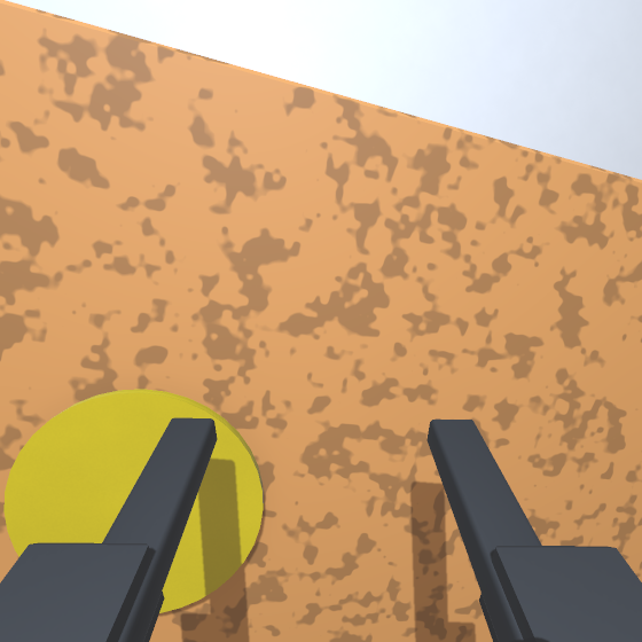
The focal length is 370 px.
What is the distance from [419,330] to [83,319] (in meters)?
0.120

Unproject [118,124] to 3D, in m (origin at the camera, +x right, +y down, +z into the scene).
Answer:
(-0.065, -0.063, 0.118)

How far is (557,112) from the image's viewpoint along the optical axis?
3.295 feet

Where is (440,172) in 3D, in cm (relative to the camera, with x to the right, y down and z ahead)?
(4.3, -5.3, 13.2)

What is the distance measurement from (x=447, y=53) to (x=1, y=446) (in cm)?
117.9

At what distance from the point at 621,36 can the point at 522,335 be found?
1355 mm

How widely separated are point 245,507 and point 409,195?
5.15 inches

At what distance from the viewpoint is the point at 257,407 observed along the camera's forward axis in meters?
0.139

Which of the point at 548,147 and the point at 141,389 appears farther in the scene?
the point at 548,147

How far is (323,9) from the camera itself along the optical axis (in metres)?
0.896

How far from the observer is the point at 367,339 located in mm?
139

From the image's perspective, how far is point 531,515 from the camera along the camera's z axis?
0.529 ft

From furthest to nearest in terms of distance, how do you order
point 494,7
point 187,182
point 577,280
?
point 494,7 → point 577,280 → point 187,182

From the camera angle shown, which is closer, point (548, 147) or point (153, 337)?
point (153, 337)

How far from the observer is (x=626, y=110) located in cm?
102.6

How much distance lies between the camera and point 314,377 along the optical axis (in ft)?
0.457

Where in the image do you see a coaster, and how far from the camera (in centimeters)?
(102, 469), 13.1 centimeters

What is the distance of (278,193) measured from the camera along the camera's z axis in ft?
0.416
